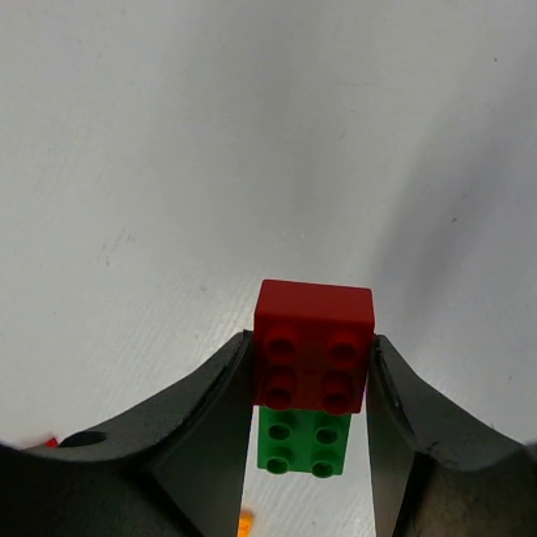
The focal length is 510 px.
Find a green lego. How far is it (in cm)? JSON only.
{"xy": [305, 443], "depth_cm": 16.8}
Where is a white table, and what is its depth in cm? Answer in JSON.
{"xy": [111, 162], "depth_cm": 33.3}
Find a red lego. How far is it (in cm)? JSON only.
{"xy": [314, 329], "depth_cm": 13.4}
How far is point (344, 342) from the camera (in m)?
0.131
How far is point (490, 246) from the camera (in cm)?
32.8
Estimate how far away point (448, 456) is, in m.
0.064
